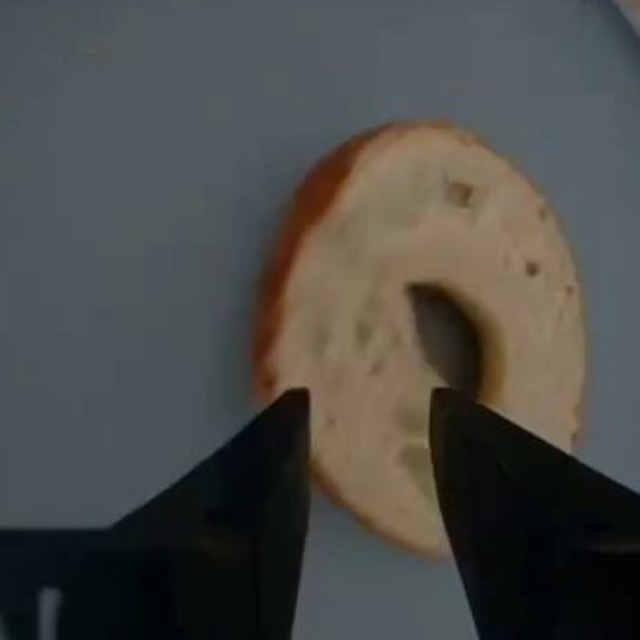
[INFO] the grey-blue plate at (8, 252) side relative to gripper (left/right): left
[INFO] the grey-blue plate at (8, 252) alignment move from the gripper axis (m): left: 0.081, up: 0.023
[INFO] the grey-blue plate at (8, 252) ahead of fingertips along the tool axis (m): 0.033
